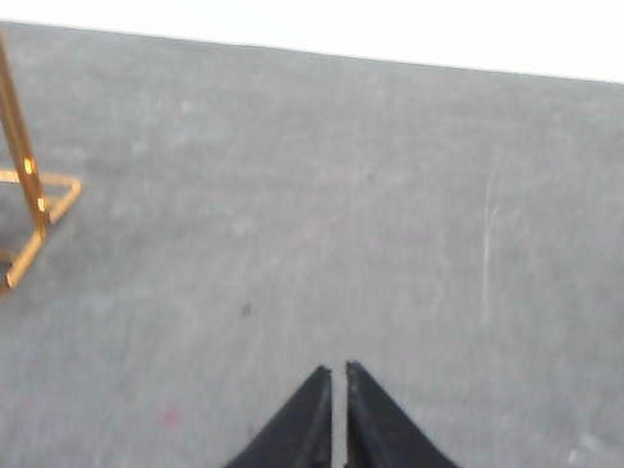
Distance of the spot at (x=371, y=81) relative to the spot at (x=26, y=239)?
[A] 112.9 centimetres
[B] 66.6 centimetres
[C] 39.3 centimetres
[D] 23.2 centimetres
C
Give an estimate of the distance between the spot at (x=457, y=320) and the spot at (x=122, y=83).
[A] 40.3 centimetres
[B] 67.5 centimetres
A
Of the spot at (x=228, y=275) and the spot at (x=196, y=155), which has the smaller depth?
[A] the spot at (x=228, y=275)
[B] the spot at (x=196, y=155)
A
